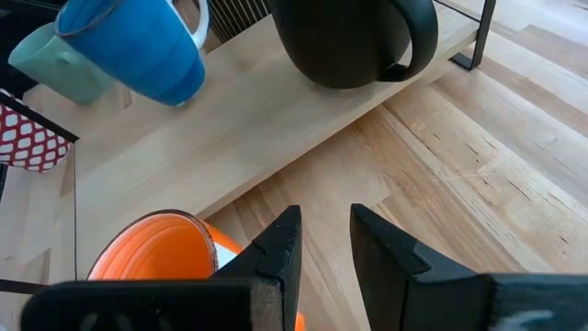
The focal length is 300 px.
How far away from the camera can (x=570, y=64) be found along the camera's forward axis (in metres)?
0.253

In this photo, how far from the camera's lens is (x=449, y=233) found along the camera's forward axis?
0.217 meters

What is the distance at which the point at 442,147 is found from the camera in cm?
25.2

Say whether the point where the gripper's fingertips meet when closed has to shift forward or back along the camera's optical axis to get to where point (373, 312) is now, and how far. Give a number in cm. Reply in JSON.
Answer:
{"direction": "back", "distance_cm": 2.8}

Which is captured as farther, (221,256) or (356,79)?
(356,79)

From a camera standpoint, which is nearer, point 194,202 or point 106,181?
point 194,202

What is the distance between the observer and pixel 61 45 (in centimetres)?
41.2

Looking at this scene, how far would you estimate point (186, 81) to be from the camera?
280 millimetres

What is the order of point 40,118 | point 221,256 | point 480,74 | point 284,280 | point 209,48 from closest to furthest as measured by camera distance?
point 284,280 → point 221,256 → point 480,74 → point 40,118 → point 209,48

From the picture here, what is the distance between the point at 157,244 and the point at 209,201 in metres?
0.062

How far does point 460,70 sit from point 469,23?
0.046 metres

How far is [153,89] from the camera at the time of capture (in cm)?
27.4

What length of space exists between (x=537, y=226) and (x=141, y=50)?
1.053ft

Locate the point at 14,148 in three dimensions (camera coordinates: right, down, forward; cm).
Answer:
(-36.3, -2.2, 37.5)

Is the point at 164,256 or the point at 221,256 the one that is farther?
the point at 164,256

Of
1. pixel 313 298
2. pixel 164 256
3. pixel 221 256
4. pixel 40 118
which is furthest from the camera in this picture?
pixel 40 118

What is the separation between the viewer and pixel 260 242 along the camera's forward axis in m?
0.074

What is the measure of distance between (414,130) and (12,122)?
1.541 feet

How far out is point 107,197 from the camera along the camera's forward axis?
28.7 centimetres

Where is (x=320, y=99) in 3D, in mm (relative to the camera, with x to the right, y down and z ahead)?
(19, -59, 263)

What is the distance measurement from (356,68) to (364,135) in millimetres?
83

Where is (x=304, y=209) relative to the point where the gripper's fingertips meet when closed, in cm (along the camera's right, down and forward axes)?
(-0.6, 2.0, 15.5)

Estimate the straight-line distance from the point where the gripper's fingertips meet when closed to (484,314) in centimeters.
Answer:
7.1

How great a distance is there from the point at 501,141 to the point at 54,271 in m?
0.459

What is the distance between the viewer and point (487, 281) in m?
0.040

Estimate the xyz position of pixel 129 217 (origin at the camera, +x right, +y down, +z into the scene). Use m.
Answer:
(-0.152, 0.046, 0.265)

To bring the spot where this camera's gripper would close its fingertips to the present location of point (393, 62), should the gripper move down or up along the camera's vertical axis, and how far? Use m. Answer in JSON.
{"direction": "up", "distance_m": 0.095}
